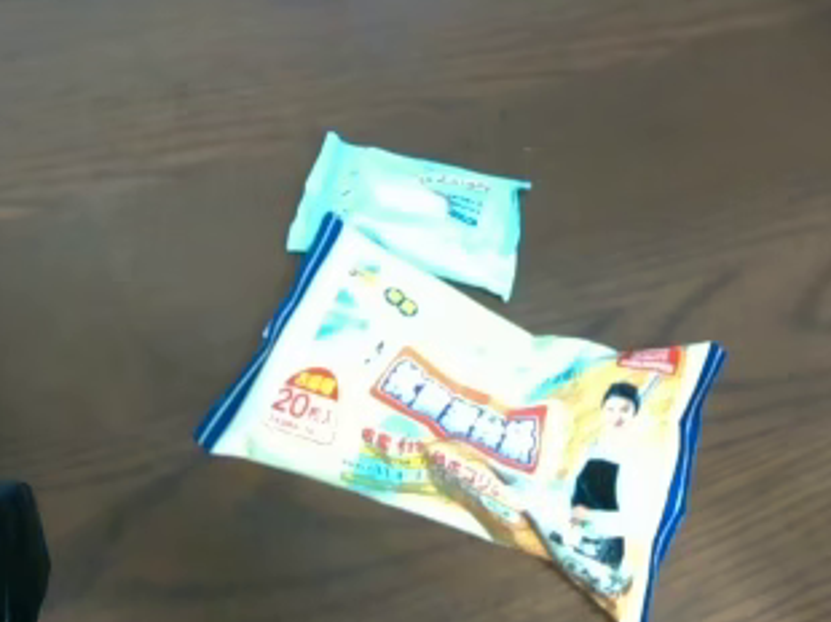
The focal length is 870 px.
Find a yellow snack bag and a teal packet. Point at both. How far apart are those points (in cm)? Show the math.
Yellow snack bag: pixel (507, 432), depth: about 41.4 cm
Teal packet: pixel (435, 210), depth: about 51.2 cm
Gap across the image: about 11.3 cm
Depth gap = 51.2 - 41.4 = 9.8 cm
Straight-line distance = sqrt(gap across the image^2 + depth gap^2) = sqrt(11.3^2 + 9.8^2) = 15.0 cm
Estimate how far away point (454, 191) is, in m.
0.525
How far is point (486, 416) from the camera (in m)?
0.416
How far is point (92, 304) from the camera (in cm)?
46.0
